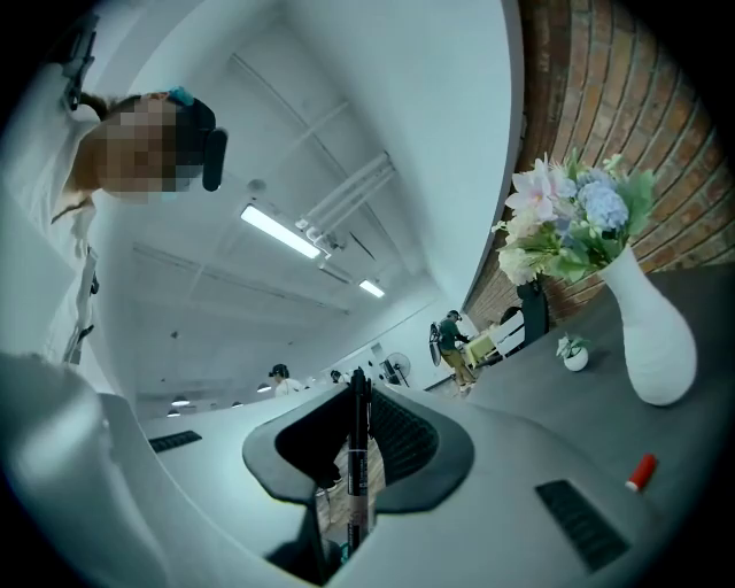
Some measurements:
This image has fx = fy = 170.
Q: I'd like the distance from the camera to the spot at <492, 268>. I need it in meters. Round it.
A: 1.57 m
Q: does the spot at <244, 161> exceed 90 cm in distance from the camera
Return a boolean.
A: True
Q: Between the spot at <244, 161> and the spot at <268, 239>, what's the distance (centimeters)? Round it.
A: 122 cm
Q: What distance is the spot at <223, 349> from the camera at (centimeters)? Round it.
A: 366 cm
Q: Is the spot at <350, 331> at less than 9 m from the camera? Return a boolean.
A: True
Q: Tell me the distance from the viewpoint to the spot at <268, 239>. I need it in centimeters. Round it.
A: 236 cm
